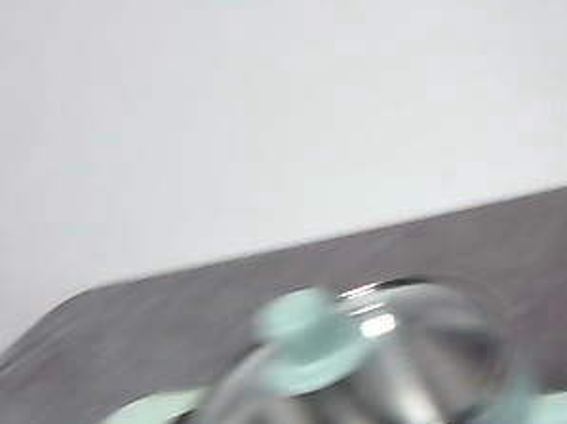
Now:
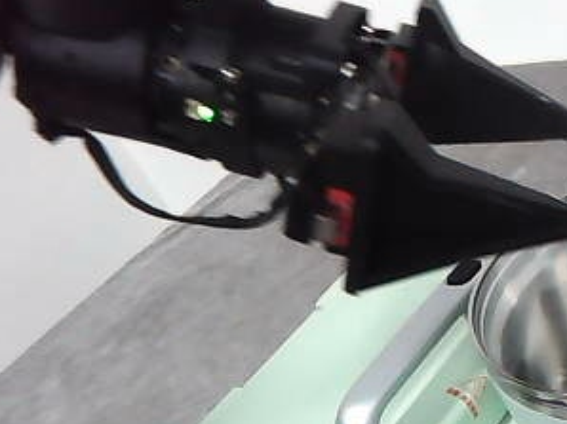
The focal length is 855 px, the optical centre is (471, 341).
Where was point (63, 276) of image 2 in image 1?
out of view
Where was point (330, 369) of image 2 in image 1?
out of view
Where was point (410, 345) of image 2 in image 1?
out of view
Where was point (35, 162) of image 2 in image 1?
out of view
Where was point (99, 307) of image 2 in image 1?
out of view
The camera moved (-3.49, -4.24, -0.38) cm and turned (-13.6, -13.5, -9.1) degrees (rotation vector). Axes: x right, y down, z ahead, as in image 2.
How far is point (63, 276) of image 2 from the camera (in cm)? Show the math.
In image 1: out of view, so can't triangulate
Depth by eye ≈ 148.6 cm
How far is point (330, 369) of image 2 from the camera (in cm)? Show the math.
In image 1: out of view, so can't triangulate
Depth by eye ≈ 51.3 cm
